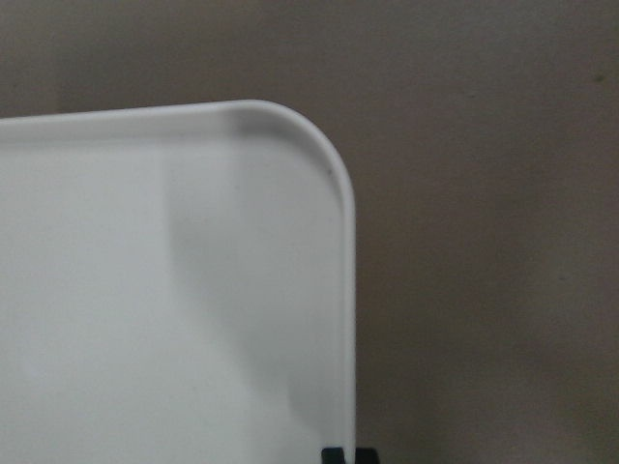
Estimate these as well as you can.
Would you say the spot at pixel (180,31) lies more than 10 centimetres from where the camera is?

yep

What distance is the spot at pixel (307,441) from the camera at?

19.6 centimetres

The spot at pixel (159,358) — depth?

19.9 centimetres

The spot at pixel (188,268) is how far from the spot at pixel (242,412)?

6.7 centimetres

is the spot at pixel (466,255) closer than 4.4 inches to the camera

nope

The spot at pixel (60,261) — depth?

21.0 centimetres

